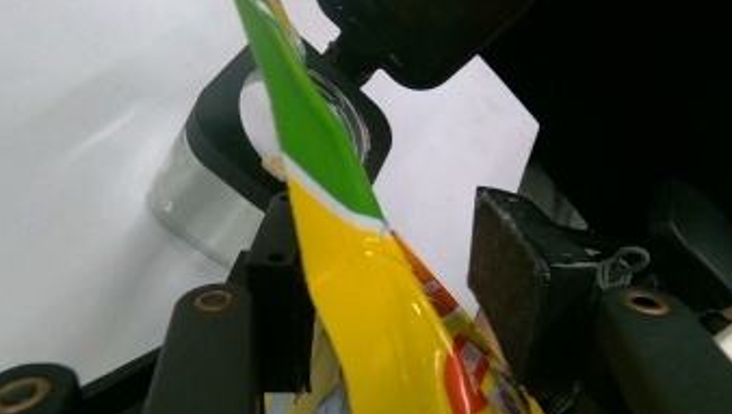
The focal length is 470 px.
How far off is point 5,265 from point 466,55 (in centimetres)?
20.5

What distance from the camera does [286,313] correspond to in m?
0.078

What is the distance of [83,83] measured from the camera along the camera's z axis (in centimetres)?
22.2

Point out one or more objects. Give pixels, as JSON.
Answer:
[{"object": "clear jar", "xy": [217, 191]}]

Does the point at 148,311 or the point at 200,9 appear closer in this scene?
the point at 148,311

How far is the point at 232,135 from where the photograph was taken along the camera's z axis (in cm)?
16.5

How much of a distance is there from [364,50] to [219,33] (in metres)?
0.118

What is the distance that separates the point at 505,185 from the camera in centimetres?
39.7

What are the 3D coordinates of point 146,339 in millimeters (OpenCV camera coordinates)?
(-95, 57, 199)

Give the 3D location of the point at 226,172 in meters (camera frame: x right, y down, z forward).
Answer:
(-0.050, -0.012, 0.167)

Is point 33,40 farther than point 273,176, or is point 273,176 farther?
point 33,40

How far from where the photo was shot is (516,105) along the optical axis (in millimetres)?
453

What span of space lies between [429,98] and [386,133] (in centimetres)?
17.9

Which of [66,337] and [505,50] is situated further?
[505,50]

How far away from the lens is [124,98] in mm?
231

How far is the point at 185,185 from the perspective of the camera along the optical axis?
21.4 cm

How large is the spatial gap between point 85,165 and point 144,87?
0.054 metres

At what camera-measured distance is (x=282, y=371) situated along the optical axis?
0.261 feet
